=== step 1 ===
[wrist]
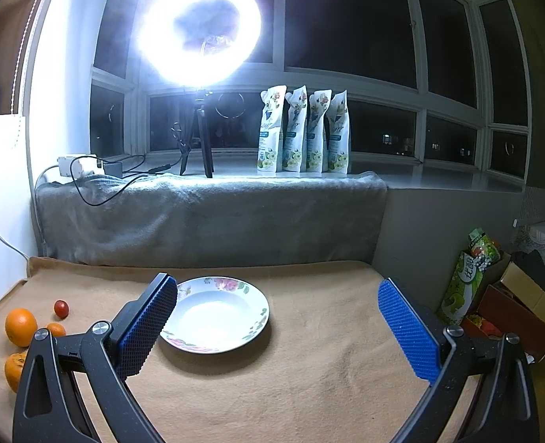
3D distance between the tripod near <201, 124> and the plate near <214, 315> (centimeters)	39.0
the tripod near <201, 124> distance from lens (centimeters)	49.1
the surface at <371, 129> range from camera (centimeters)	115.3
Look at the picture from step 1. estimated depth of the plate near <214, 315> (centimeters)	36.8
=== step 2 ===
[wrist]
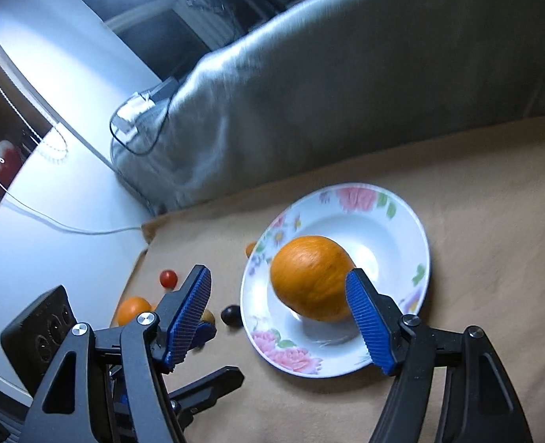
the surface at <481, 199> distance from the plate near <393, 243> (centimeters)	9.4
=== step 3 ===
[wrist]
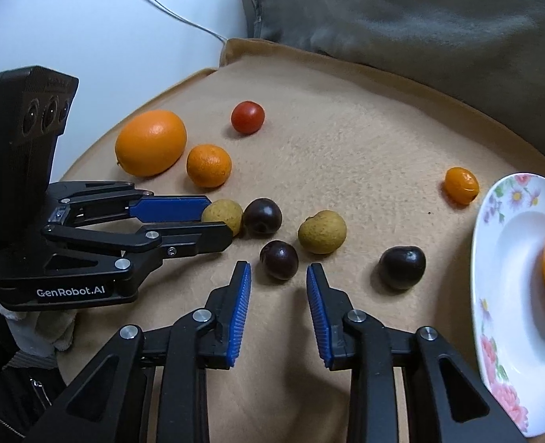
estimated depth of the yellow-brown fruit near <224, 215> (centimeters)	14.8
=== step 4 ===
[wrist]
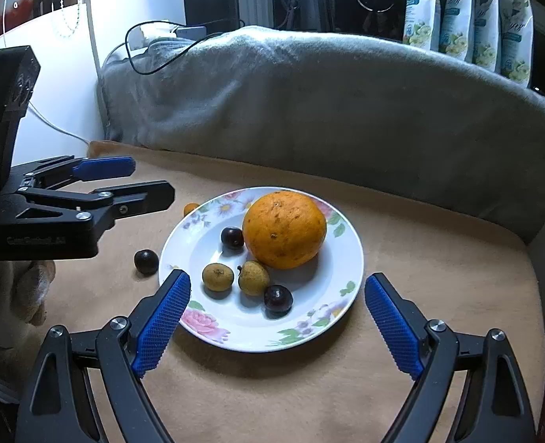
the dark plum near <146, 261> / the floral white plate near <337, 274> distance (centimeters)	18.0
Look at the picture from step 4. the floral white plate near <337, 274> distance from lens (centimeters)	19.4
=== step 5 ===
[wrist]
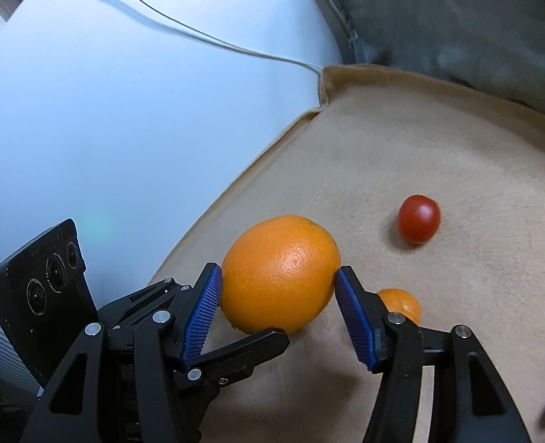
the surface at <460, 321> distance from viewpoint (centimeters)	10.4
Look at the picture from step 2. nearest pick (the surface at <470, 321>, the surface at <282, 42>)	surface at <470, 321>
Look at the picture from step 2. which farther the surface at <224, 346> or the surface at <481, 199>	surface at <224, 346>
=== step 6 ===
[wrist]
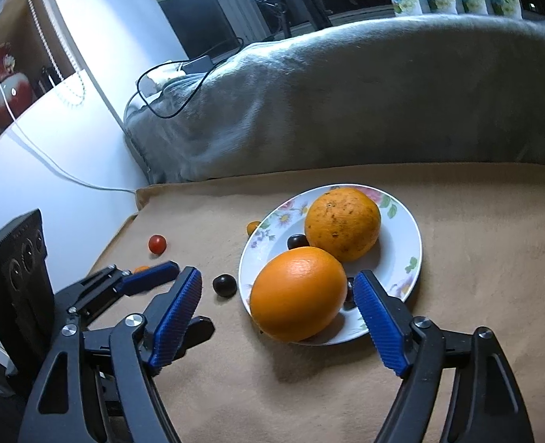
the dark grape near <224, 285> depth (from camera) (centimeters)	25.6
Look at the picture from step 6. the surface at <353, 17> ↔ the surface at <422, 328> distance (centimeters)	100.2
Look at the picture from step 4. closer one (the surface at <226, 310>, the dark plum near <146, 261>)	surface at <226, 310>
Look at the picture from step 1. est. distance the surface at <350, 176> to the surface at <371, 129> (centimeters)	81.1
